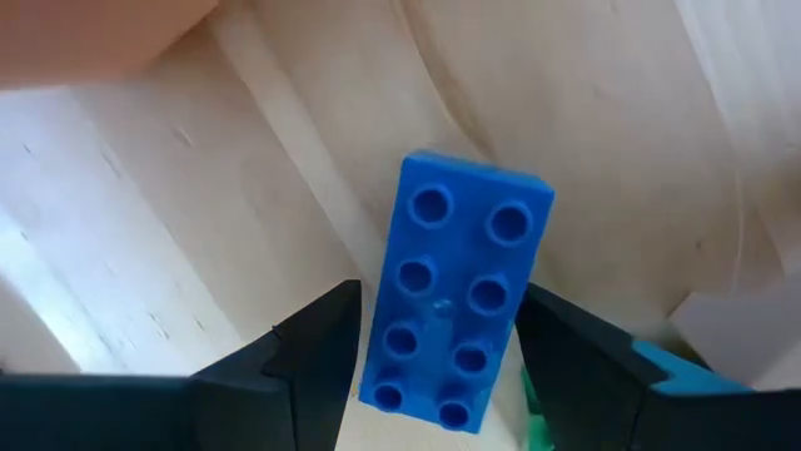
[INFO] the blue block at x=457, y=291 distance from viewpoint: 0.09 meters
